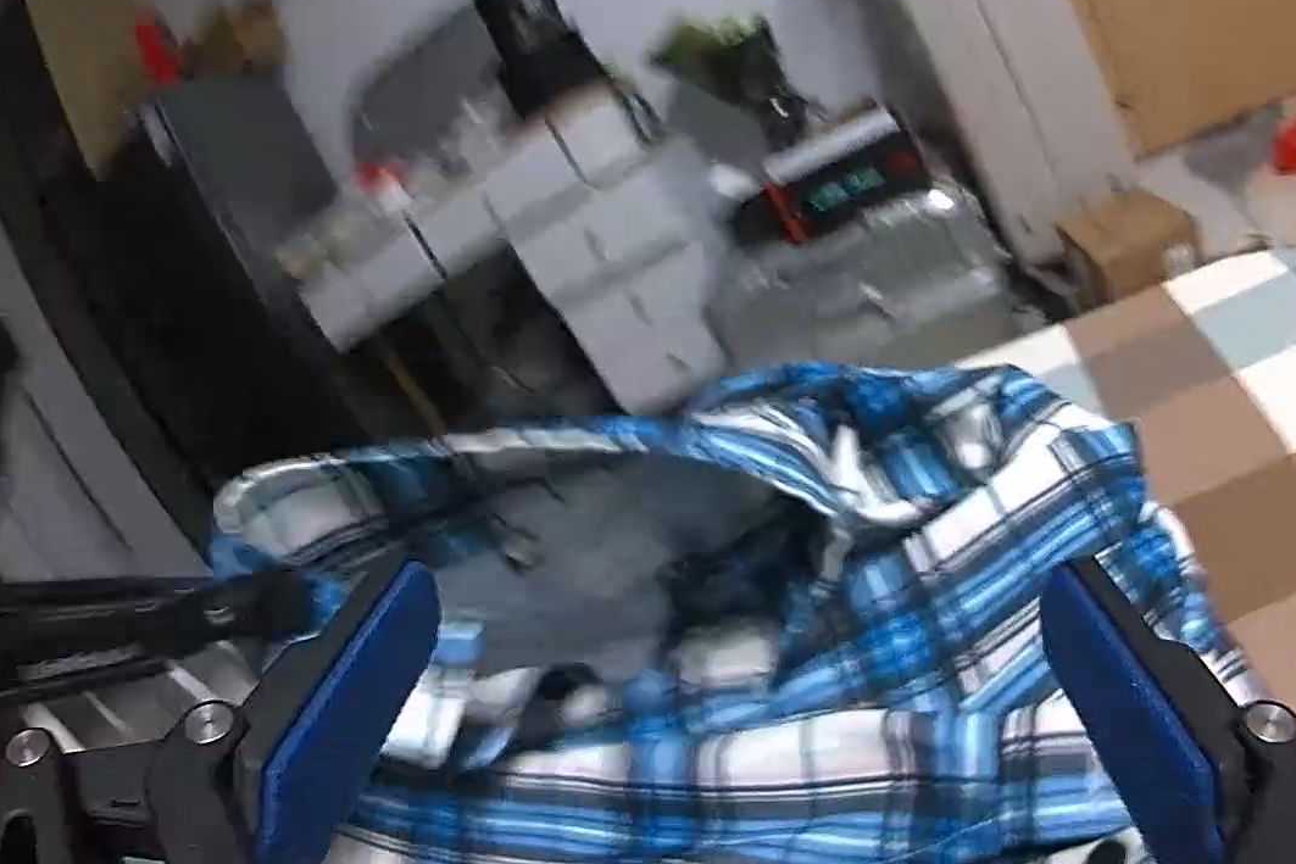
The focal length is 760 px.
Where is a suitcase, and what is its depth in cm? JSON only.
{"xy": [906, 288], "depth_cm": 109.6}
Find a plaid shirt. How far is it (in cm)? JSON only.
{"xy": [805, 849], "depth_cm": 16.8}
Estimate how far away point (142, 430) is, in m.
1.931
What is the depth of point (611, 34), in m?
1.657
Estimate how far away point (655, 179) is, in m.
1.354
